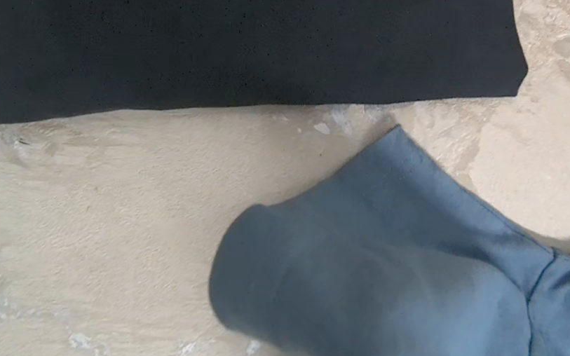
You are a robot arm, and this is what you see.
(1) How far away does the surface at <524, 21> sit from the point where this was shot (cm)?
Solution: approximately 25.2 cm
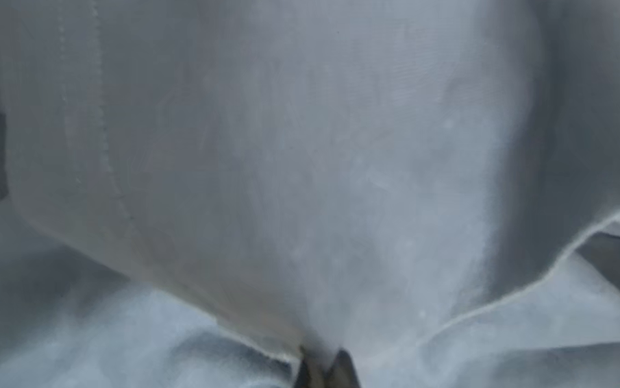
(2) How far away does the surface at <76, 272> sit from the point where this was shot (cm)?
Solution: approximately 12.3 cm
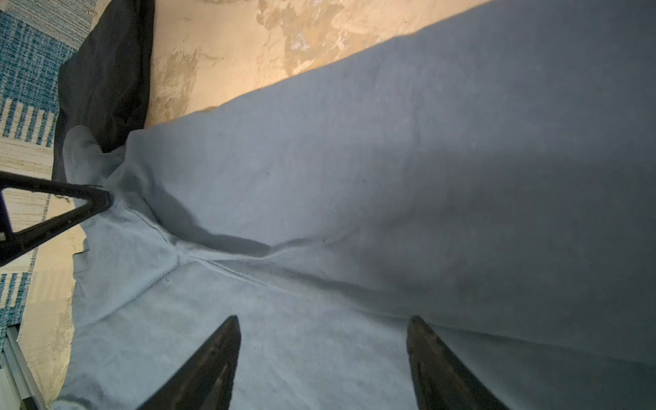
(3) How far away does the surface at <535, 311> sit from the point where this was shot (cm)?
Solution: approximately 10.0 cm
